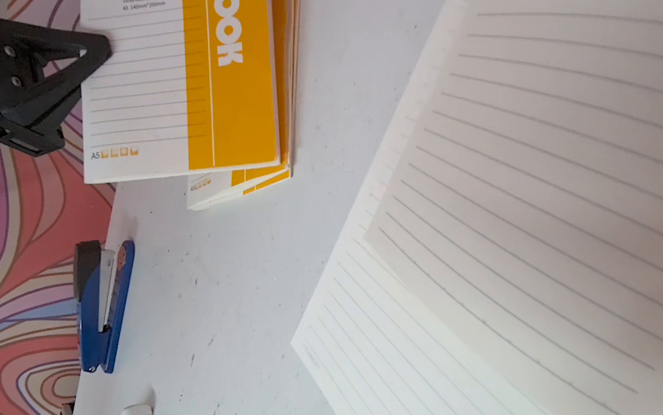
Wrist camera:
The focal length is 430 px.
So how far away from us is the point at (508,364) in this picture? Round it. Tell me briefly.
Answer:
16 centimeters, roughly.
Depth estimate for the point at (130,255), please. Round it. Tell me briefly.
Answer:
Approximately 51 centimeters.
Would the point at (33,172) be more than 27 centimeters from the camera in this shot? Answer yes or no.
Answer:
Yes.
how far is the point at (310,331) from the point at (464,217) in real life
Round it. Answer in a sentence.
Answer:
They're about 12 centimeters apart.
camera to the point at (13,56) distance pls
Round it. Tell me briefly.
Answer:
30 centimeters.
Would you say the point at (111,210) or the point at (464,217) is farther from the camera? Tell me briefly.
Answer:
The point at (111,210), by depth.
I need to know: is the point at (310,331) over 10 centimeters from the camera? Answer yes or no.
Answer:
Yes.
